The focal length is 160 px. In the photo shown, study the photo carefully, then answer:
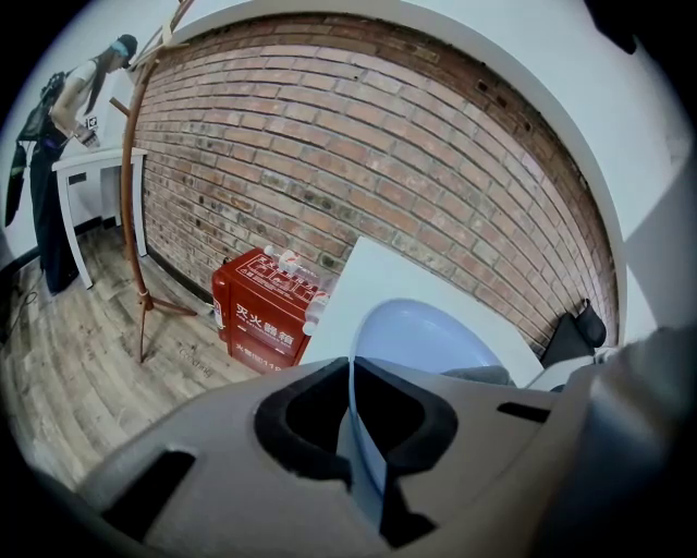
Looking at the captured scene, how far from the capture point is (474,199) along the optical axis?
1.317ft

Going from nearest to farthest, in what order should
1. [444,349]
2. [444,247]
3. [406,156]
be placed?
[444,349] → [406,156] → [444,247]

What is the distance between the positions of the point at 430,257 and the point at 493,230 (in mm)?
240

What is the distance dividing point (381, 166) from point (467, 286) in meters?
0.501

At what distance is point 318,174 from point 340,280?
38.4 centimetres

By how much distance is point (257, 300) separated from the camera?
1.411 ft

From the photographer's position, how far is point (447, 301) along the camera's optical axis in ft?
1.317

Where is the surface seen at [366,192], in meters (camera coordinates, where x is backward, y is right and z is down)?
(-0.453, 0.054, -0.251)

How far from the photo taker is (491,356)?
173 mm

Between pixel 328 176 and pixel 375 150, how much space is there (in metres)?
0.155

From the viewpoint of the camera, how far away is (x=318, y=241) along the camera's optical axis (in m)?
0.544

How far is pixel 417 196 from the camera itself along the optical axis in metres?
0.433

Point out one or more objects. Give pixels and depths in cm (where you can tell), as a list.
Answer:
- wooden coat stand (129, 217)
- brick wall (358, 153): 40.6 cm

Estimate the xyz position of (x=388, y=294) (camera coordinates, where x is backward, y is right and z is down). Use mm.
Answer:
(-283, 70, 31)

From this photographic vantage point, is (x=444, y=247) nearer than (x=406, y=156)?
No

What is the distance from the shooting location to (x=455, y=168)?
37.5cm

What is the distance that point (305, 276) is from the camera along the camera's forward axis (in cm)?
53.1

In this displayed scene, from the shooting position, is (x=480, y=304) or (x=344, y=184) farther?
(x=480, y=304)
